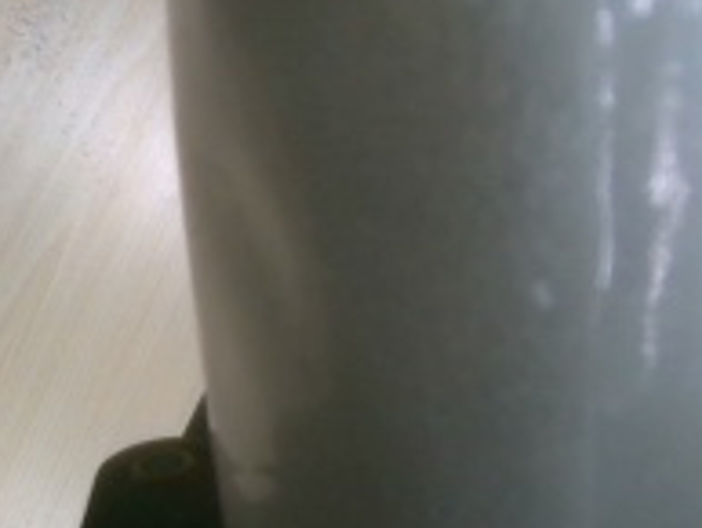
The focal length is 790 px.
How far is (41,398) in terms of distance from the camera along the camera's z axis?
0.312 meters

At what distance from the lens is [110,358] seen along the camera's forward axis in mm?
334

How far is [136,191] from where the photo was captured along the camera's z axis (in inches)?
12.91

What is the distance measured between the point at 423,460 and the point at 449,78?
27 mm

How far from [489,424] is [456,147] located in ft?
0.065

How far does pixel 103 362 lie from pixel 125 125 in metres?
0.099

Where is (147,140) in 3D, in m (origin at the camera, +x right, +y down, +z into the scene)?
(-0.081, -0.049, 0.323)

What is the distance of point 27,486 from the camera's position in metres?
0.318

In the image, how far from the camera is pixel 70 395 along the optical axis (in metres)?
0.324

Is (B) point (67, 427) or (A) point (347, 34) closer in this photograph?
(A) point (347, 34)

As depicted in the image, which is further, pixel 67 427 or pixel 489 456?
pixel 67 427

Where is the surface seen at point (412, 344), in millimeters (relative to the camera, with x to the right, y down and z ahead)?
(4, 6, 55)

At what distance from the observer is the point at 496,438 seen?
56mm

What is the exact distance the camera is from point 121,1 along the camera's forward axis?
26.7 centimetres

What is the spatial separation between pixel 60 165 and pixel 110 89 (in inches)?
1.28

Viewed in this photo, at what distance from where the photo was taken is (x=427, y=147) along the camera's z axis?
52mm

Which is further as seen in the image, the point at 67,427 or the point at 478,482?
the point at 67,427

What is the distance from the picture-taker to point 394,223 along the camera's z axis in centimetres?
5.4

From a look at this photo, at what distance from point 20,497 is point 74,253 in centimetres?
10.1

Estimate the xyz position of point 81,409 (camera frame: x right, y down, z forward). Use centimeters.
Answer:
(-11.0, 6.0, 32.9)
